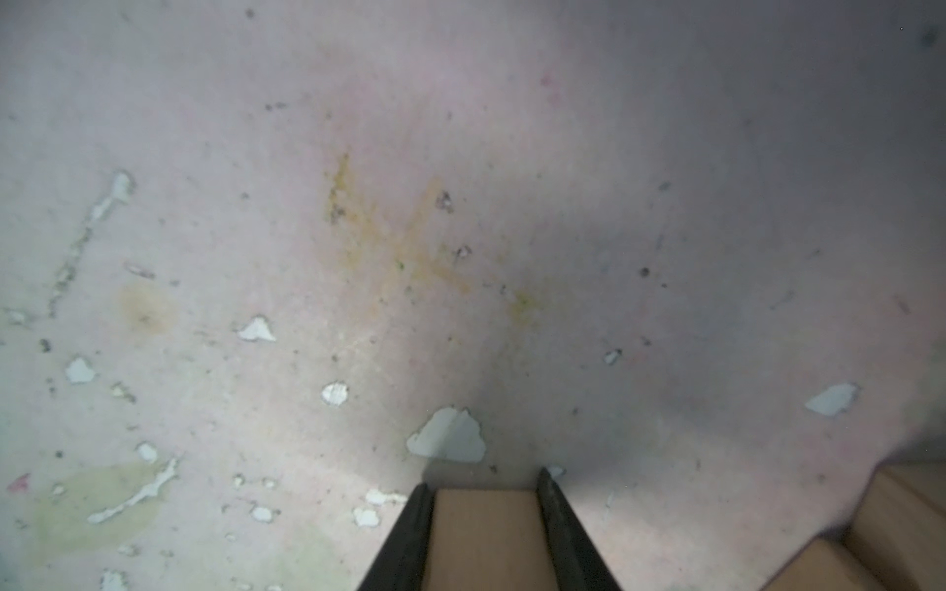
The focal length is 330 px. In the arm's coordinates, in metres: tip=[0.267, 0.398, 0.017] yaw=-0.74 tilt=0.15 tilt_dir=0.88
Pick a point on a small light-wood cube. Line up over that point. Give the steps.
Small light-wood cube: pixel (487, 542)
Where the gripper would land: (478, 493)
Offset right in the image ≈ 0.002 m
Offset up in the image ≈ 0.006 m, ignoring height (the point only appears below the landing spot because of the viewpoint)
Image right, in the arm's axes = (cos(yaw), sin(yaw)) = (cos(-0.74), sin(-0.74)) = (0.738, -0.674)
Image up, in the arm's axes = (-sin(yaw), cos(yaw)) = (0.674, 0.738)
Move = offset right × image right + offset up × image up = 0.002 × (0.738, -0.674) + 0.006 × (0.674, 0.738) = (0.006, 0.003) m
New position = tip + move = (0.267, 0.398) + (0.006, 0.003) = (0.273, 0.401) m
Length of the move = √(0.006² + 0.003²) = 0.007 m
Lined up before the move (within 0.02 m)? 0.007 < 0.02, so yes
